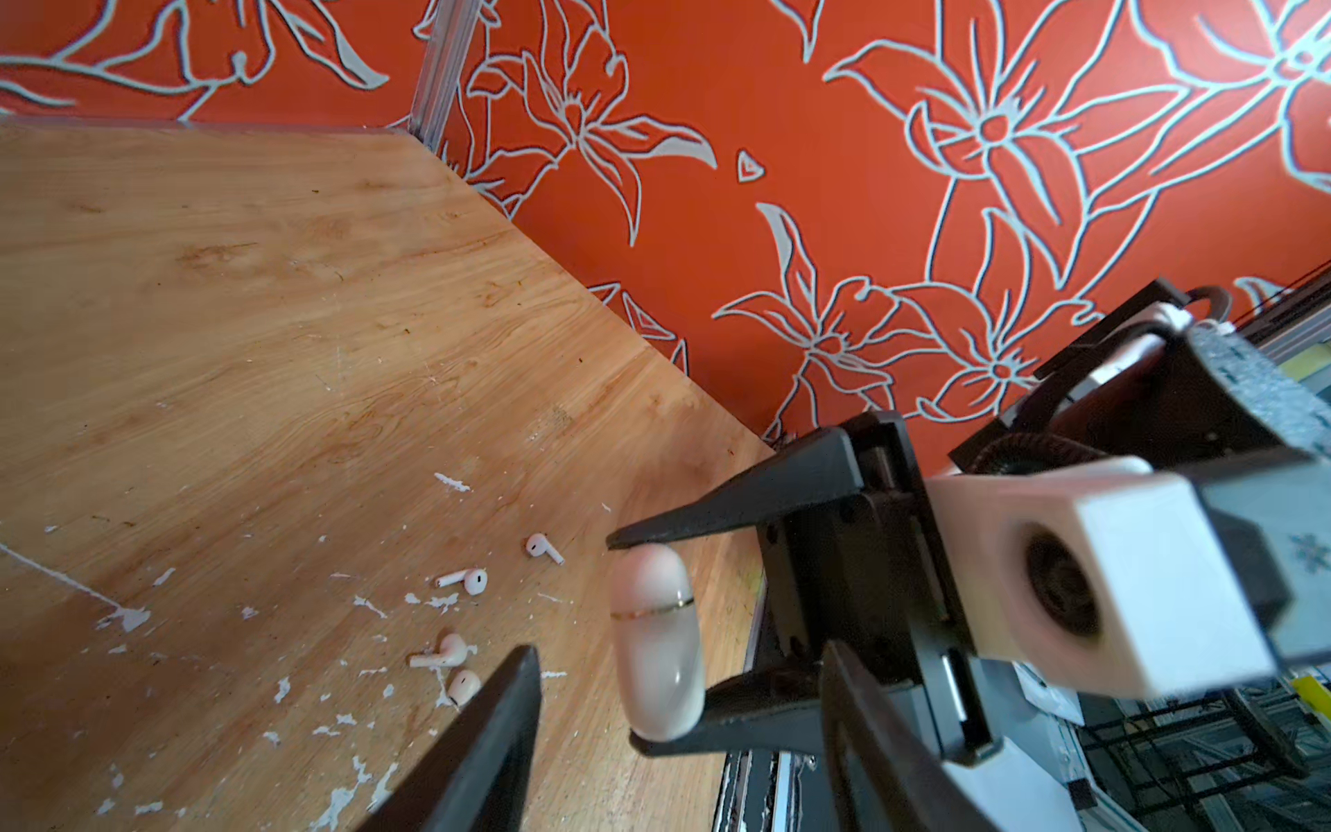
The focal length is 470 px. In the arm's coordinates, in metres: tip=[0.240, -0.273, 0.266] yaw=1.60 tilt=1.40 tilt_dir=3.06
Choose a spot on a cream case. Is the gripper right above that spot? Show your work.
Cream case: pixel (657, 649)
Where the gripper would land: below the image
Gap right in the image ≈ 0.006 m
Gap up in the image ≈ 0.013 m
Image right, in the arm's axes = (cos(yaw), sin(yaw)) = (cos(1.60), sin(1.60)) = (-0.029, 1.000)
Image up, in the arm's axes = (-sin(yaw), cos(yaw)) = (-1.000, -0.029)
Move = gap right × image right + gap up × image up = 0.006 × (-0.029, 1.000) + 0.013 × (-1.000, -0.029) = (-0.013, 0.006) m
New position = tip + move = (0.240, -0.273) + (-0.013, 0.006) = (0.227, -0.267) m
Distance to move = √((-0.013)² + 0.006²) = 0.014 m
Lined up (within 0.02 m)? 0.014 < 0.02, so yes
